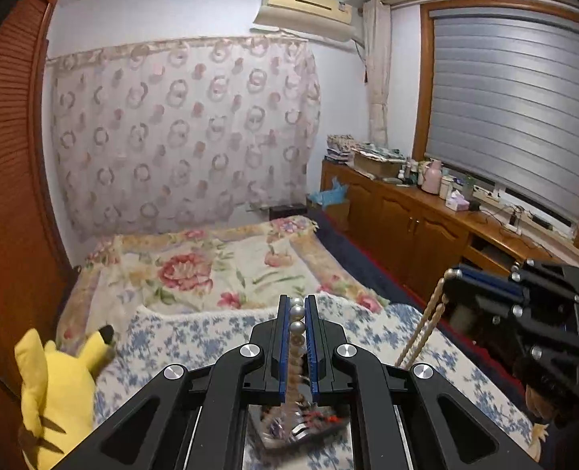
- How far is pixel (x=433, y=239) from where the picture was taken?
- 132 cm.
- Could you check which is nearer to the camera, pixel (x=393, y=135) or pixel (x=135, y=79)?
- Pixel (x=135, y=79).
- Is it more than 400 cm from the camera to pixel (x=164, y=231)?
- No.
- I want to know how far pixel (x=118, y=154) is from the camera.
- 149 cm.
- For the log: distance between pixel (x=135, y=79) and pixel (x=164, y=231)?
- 130 cm.
